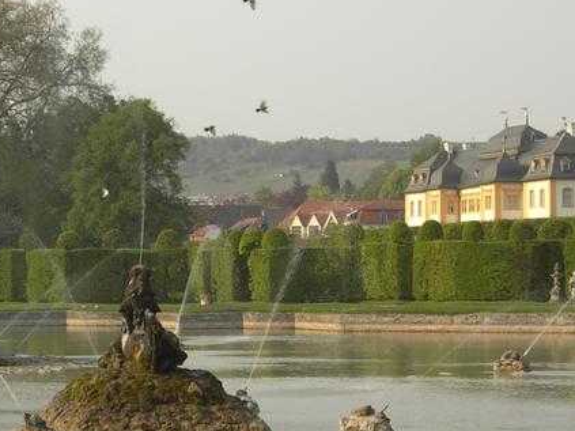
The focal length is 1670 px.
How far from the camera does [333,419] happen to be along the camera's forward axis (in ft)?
107

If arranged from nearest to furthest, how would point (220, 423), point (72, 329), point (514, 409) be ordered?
point (220, 423) < point (514, 409) < point (72, 329)

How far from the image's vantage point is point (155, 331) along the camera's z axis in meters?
29.5

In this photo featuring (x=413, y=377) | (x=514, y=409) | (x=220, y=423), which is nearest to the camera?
(x=220, y=423)

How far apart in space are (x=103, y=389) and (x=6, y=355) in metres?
21.5

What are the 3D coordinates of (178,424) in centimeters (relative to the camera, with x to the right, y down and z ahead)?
(-188, 361, 2877)

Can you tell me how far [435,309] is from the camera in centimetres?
7096

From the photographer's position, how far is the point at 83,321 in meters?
76.9

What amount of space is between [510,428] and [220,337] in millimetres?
35542

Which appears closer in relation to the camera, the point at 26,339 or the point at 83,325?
the point at 26,339

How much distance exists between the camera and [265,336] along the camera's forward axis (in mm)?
66501

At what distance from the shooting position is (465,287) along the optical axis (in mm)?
78315

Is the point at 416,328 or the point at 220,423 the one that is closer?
the point at 220,423

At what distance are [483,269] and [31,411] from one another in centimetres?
4567

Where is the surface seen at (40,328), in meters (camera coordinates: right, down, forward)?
(-11.18, 5.10, 75.10)

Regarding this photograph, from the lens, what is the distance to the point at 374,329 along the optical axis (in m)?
69.3

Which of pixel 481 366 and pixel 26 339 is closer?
pixel 481 366

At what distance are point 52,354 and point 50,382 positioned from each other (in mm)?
11613

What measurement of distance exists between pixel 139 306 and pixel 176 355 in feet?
4.02

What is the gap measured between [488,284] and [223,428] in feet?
163

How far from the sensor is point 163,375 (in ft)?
97.0

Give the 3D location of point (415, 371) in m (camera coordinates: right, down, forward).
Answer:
(3.45, 4.23, 45.37)

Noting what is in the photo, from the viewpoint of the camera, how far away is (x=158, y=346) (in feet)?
96.8
